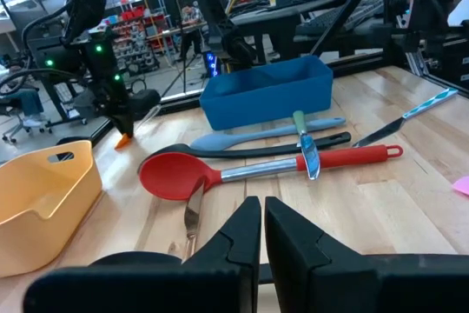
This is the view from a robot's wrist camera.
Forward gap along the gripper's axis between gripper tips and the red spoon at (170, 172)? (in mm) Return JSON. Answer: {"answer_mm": 256}
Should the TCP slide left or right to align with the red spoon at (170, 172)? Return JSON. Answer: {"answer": "left"}
